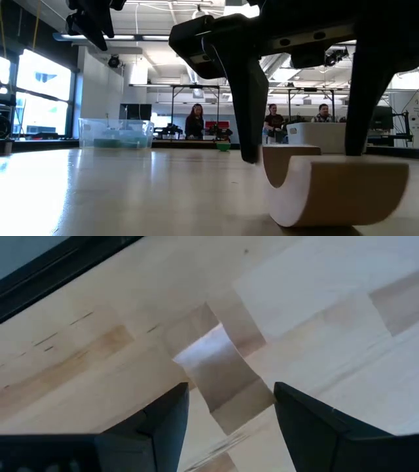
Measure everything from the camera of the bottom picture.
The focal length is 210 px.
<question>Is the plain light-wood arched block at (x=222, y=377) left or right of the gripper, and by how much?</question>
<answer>6 mm to the left</answer>
